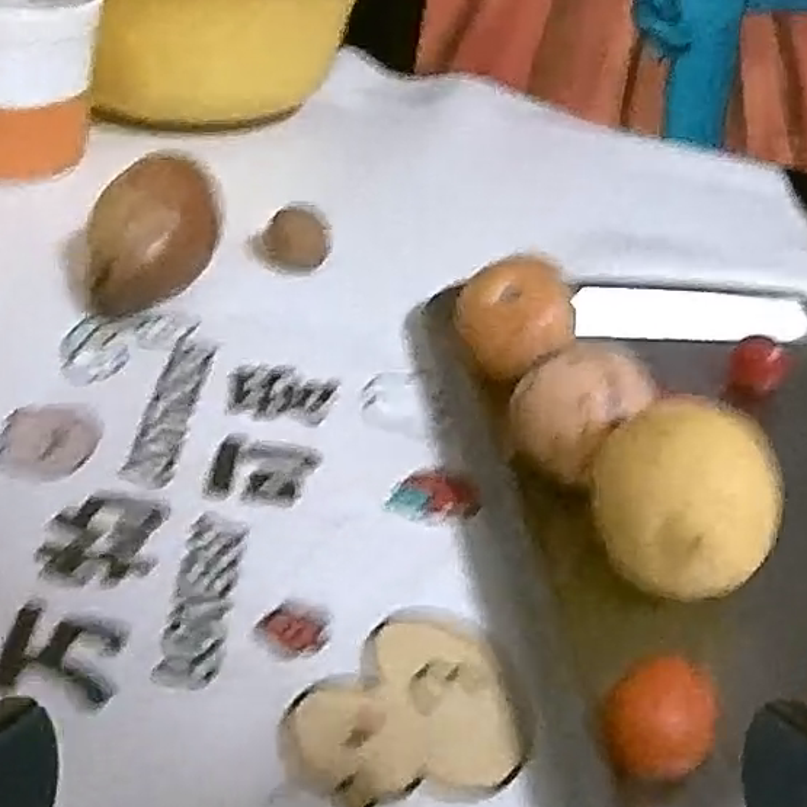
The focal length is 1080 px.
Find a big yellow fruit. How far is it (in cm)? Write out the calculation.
Location: (684, 479)
Opposite edges: (686, 397), (686, 599)
Span in the image = 599 − 397 = 202 px
Actual span ≈ 5.9 cm
Distance from the camera = focal length × actual span ÷ span in the image = 1080 × 5.9 ÷ 202 = 31.5 cm
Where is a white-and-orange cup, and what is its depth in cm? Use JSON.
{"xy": [13, 53], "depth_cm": 45.6}
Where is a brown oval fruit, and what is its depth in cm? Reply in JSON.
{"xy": [151, 236], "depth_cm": 39.9}
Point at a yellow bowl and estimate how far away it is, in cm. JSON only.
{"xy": [191, 53], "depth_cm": 53.7}
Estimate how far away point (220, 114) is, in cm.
57.8
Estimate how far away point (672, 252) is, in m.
0.549
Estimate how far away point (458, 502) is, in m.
0.345
